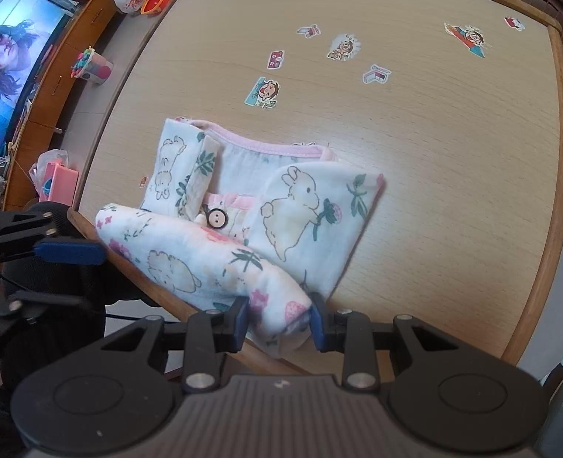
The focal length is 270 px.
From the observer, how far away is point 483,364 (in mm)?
51

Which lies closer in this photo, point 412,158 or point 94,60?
point 412,158

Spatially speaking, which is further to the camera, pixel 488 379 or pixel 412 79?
pixel 412 79

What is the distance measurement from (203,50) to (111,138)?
16.3 centimetres

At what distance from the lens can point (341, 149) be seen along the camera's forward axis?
0.180 metres

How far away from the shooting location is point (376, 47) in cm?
17.8

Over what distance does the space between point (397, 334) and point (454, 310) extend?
0.325 ft

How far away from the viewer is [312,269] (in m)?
0.168

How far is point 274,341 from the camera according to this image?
0.128 metres

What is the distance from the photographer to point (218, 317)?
0.095m

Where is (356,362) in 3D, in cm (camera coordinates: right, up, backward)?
(1.9, -3.4, -6.3)

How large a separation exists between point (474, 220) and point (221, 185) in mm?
180

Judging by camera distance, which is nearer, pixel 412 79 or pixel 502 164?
pixel 502 164

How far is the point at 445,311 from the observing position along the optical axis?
14.6cm

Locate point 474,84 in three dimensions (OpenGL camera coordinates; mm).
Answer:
(145, 109, -147)

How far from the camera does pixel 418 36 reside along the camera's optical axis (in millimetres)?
165

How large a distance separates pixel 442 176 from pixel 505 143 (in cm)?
6.1
